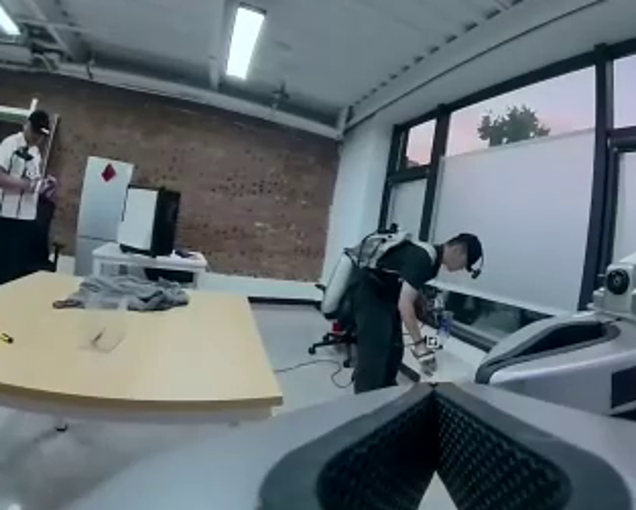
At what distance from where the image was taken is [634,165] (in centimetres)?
106.0

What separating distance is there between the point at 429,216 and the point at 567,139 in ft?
5.109

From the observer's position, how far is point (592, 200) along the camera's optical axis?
1.262 meters

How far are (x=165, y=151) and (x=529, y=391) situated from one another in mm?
4749

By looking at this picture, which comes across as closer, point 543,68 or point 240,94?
point 543,68

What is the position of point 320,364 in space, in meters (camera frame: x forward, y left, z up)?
(2.913, 0.013, -1.032)

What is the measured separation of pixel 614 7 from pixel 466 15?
45.04 inches

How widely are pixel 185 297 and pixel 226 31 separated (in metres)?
2.689

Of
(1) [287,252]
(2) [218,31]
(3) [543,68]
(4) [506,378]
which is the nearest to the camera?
(4) [506,378]

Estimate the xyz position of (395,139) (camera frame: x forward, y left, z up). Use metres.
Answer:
(3.726, -0.930, 1.506)

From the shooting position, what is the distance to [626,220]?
3.667ft

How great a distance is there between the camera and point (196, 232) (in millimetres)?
4354

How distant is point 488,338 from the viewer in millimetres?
2078

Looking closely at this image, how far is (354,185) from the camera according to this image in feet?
13.407

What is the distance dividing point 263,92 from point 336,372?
375.5cm

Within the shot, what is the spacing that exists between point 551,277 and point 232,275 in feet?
13.141

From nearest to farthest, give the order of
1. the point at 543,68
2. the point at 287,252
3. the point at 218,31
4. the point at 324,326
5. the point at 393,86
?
the point at 543,68
the point at 218,31
the point at 393,86
the point at 324,326
the point at 287,252

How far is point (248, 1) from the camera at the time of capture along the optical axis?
2292mm

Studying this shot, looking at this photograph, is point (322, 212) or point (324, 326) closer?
point (324, 326)

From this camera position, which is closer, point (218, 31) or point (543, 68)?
point (543, 68)

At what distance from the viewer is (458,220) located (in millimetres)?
2557

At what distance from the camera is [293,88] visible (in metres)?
3.934

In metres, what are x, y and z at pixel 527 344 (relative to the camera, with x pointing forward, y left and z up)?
(0.140, -0.112, -0.053)
